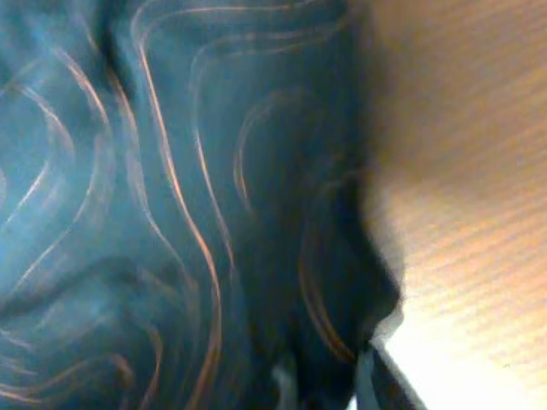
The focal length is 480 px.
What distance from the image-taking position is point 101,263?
0.548ft

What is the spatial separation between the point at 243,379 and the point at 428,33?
0.431 feet

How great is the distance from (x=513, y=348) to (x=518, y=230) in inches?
1.62

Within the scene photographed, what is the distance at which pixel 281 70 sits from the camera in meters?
0.153

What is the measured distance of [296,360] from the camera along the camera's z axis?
156 millimetres

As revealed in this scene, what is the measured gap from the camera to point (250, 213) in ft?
0.511

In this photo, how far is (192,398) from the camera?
0.546ft

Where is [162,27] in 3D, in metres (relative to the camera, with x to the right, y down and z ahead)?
(-0.034, -0.056, 0.155)

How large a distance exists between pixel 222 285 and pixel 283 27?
8.5 centimetres

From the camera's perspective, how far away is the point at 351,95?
155mm

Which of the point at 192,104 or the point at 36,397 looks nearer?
the point at 192,104

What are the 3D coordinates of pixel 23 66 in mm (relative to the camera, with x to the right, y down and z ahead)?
(-80, -45, 164)

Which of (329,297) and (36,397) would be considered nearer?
(329,297)

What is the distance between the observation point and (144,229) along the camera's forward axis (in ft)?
0.535

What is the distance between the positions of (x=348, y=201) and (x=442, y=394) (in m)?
0.078

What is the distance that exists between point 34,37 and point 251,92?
0.073m

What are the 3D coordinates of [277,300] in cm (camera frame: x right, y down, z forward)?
(0.2, 3.1, 15.7)

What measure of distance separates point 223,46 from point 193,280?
0.248ft

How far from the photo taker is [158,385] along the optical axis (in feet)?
0.552

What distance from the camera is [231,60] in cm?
15.4
